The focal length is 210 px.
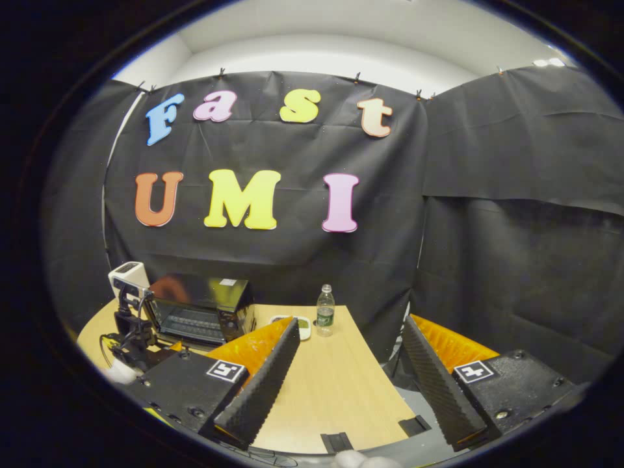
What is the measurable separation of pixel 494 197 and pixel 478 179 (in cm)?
12.1

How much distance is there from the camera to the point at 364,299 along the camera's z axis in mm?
1008

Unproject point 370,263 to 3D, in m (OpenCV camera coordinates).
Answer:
(0.286, 0.167, 0.993)

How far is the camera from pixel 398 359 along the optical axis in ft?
3.45

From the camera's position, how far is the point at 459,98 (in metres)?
0.59

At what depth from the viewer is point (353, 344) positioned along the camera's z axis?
594mm

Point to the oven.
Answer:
(200, 315)

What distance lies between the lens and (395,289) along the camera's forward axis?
101.4 cm

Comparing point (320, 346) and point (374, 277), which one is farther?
point (374, 277)

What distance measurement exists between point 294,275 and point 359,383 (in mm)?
630

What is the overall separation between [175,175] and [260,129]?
1.645ft

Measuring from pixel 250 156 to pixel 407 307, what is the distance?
123.5 centimetres

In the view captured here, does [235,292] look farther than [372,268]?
No

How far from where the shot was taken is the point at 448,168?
746 mm

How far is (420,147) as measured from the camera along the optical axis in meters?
0.92

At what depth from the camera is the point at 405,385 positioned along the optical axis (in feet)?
3.04

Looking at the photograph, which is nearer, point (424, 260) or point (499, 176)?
point (499, 176)

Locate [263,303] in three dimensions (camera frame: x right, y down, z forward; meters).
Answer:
(-0.249, 0.382, 0.962)
